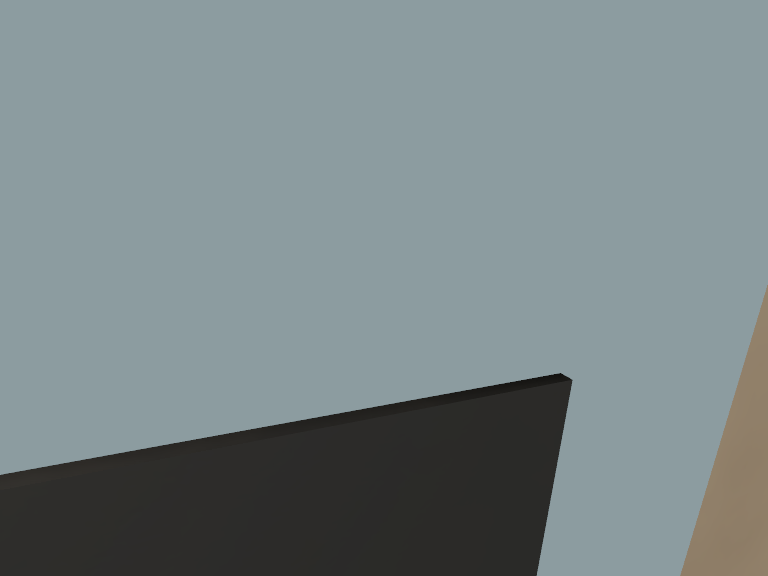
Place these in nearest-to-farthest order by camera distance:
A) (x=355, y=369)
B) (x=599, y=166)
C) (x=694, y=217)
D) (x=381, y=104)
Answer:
(x=381, y=104), (x=355, y=369), (x=599, y=166), (x=694, y=217)

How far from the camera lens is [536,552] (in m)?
0.204

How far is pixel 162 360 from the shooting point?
0.117 metres

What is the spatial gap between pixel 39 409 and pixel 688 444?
1.081ft

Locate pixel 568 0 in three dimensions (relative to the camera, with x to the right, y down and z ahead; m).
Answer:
(0.065, -0.102, 0.139)

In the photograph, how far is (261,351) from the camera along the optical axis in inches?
5.05

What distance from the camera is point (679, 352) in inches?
8.70

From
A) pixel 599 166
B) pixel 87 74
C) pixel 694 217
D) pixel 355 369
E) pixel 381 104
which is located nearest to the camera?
pixel 87 74

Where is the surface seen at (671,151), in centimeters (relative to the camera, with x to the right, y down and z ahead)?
(13.0, -6.2, 17.8)

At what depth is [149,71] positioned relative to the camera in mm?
99

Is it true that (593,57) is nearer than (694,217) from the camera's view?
Yes

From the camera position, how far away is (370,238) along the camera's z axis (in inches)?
5.24

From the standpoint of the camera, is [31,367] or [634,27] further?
[634,27]

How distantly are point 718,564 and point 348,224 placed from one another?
42.0cm

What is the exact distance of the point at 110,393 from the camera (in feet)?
0.375

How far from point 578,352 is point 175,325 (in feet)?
0.564

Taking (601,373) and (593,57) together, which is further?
(601,373)

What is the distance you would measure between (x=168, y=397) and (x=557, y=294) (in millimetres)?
155

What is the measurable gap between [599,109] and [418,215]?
89 mm

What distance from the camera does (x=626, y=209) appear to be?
0.579 ft

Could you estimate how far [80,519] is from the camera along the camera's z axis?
4.45 inches

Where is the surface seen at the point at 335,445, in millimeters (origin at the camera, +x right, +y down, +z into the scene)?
(-17, 56, 140)

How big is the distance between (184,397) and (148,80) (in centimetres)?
9.0
